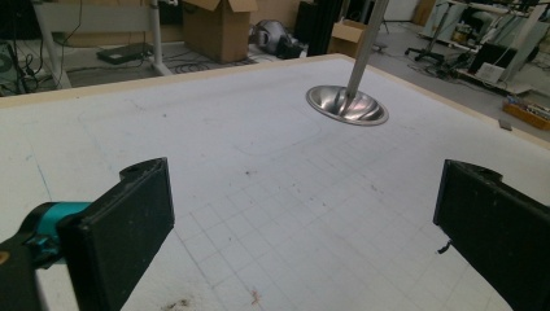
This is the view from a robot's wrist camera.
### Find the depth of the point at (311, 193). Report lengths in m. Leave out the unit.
0.30

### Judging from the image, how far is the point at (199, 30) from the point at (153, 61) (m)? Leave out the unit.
0.58

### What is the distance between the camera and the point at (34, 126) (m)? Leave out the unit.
0.32

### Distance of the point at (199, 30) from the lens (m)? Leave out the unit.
2.38

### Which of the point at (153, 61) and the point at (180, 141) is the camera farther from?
point at (153, 61)

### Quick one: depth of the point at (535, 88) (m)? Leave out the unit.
3.35

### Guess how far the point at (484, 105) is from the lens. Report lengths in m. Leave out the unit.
2.69

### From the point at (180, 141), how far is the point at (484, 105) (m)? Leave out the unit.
3.20

